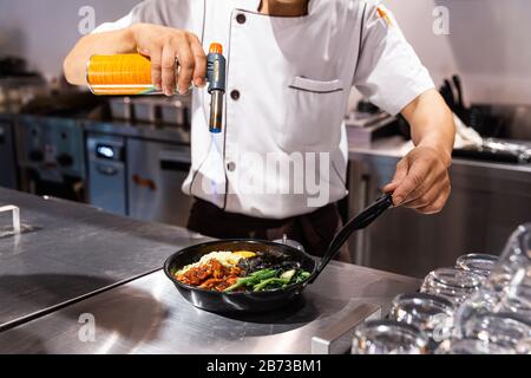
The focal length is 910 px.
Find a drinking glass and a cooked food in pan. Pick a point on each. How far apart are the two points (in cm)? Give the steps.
Drinking glass: at (388, 338), depth ≈ 110.6 cm
Cooked food in pan: at (242, 272), depth ≈ 138.8 cm
Gap in the image plane ≈ 19.4 cm
Depth gap = 138.8 - 110.6 = 28.2 cm
Straight-line distance = √(gap in the image plane² + depth gap²) = √(19.4² + 28.2²) = 34.2 cm
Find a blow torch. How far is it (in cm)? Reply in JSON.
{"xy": [216, 85], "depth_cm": 143.4}
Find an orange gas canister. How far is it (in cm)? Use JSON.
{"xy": [120, 75], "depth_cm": 149.6}
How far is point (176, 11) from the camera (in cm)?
192.0
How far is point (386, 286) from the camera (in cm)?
146.3
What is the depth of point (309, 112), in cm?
186.7
